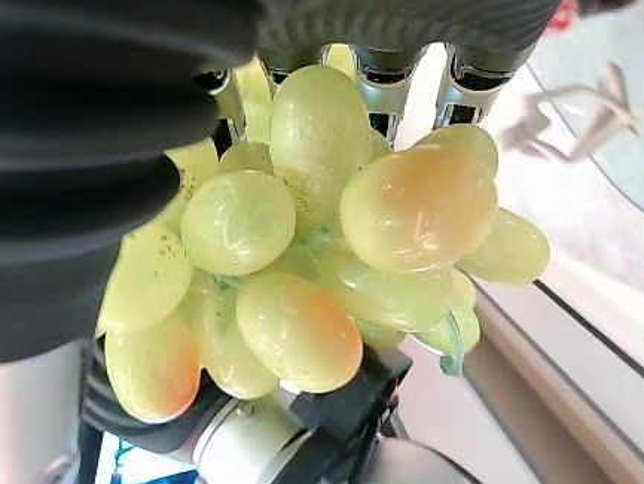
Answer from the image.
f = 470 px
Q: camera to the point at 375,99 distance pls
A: ~15.7 cm
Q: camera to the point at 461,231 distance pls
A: ~7.9 cm
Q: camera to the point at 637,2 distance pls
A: ~64.1 cm
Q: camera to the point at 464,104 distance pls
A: ~15.6 cm
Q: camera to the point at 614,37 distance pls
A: ~69.0 cm
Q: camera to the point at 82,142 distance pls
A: ~5.6 cm
